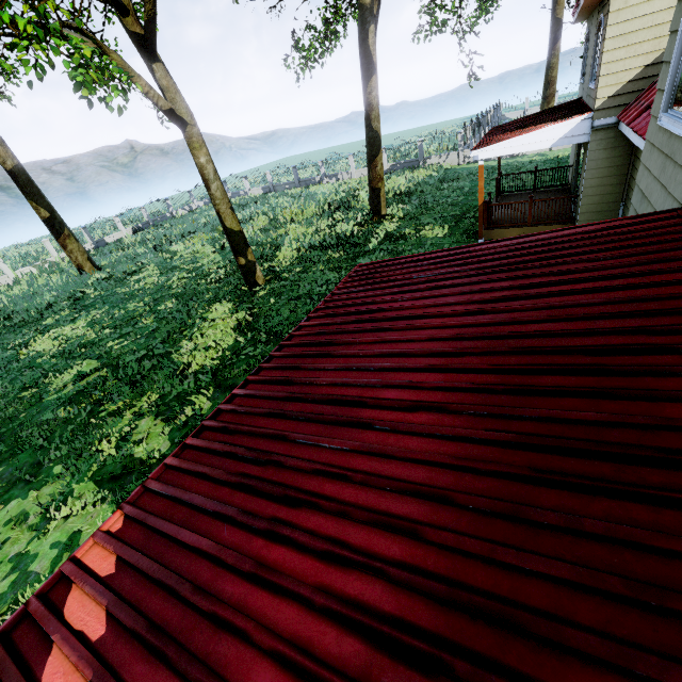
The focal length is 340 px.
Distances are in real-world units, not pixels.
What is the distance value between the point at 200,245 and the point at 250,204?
519 inches

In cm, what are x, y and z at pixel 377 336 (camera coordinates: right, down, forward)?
(31, -4, 286)

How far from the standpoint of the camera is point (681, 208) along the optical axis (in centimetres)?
292

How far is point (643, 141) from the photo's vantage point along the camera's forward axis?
679 cm

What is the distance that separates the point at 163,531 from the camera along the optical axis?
5.96 ft

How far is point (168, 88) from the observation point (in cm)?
1087

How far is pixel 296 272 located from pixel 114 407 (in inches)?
326

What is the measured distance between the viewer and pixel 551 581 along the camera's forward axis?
1.11 metres

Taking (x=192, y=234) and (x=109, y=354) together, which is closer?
(x=109, y=354)

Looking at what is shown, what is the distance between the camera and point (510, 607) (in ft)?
3.52

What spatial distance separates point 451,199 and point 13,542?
20819mm

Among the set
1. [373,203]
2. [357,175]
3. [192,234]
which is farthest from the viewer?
[357,175]

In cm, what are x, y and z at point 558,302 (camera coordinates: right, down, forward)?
(153, -27, 239)

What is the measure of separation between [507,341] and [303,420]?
4.69 ft

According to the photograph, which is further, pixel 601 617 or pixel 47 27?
pixel 47 27

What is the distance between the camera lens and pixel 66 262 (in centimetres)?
2770

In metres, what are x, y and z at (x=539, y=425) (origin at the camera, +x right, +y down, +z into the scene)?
(0.94, 0.40, 1.61)

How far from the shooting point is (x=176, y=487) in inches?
81.7

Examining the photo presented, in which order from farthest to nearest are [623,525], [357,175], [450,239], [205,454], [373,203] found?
[357,175] > [373,203] > [450,239] > [205,454] > [623,525]

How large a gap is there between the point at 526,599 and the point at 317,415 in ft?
4.56

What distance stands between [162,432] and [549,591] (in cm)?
816

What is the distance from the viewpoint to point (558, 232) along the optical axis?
11.1ft

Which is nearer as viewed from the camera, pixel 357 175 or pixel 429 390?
pixel 429 390
